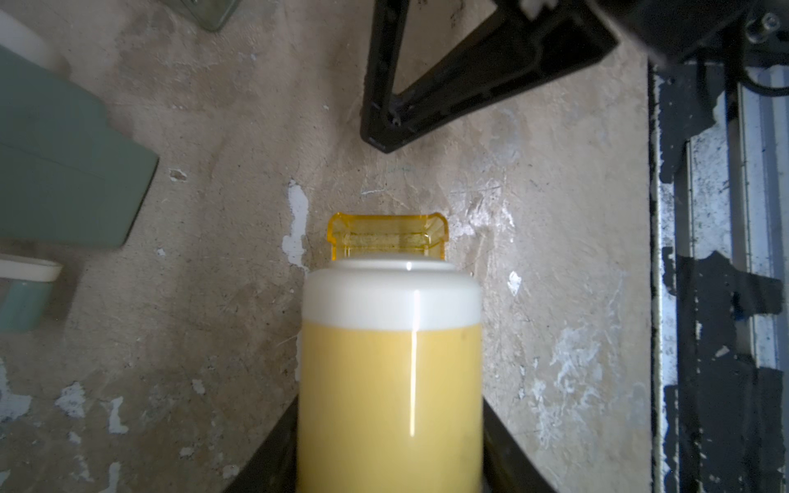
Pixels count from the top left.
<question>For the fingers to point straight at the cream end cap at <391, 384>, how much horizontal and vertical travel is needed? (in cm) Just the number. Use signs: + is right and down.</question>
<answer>[0, -3]</answer>
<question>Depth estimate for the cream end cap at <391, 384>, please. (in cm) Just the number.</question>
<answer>6</answer>
